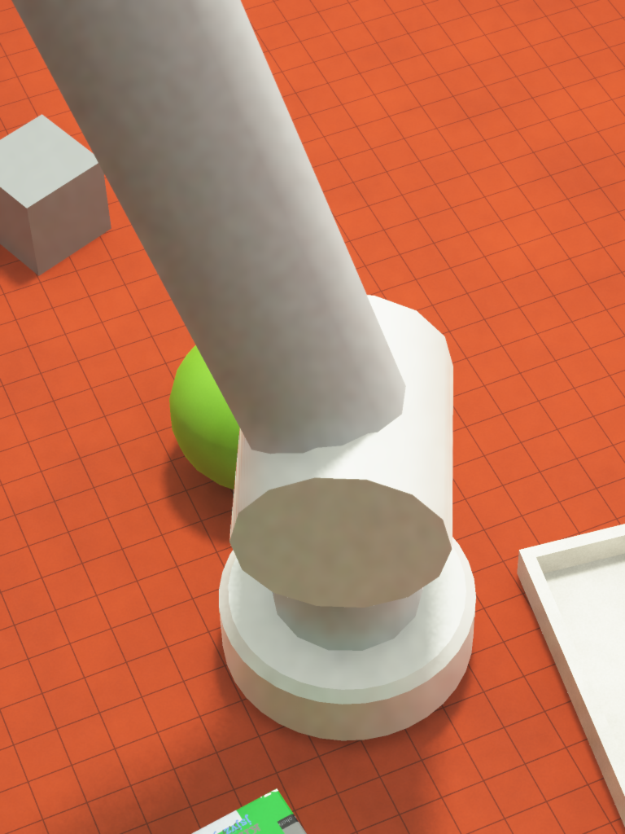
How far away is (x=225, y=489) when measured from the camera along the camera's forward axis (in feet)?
2.942

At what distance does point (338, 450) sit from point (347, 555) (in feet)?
0.152

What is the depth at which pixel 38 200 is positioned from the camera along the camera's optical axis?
949 millimetres

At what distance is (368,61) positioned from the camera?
1074 millimetres

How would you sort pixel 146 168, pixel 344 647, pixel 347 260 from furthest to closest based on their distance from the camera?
pixel 344 647, pixel 347 260, pixel 146 168

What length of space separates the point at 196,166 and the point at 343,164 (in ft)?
1.391

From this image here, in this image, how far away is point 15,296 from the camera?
0.972 m

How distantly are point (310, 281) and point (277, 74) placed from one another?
1.428 feet

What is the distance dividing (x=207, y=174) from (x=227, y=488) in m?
0.305

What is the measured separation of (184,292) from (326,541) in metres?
0.118

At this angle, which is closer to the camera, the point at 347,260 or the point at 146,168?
the point at 146,168

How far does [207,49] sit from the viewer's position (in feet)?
1.917

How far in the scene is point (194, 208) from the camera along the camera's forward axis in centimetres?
61.9

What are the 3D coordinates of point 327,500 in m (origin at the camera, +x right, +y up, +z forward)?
(0.005, -0.029, 0.706)

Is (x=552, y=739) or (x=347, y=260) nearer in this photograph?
(x=347, y=260)

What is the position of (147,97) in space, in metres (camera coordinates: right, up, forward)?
(-0.047, 0.091, 0.586)

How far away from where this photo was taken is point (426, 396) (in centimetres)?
73.6

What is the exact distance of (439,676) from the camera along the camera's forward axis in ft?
2.629

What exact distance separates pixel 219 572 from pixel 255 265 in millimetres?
257

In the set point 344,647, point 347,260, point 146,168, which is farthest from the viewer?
point 344,647

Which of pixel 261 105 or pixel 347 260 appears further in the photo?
pixel 347 260

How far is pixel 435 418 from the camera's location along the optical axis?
0.735 m

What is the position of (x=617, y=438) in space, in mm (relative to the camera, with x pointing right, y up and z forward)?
(135, -10, 910)
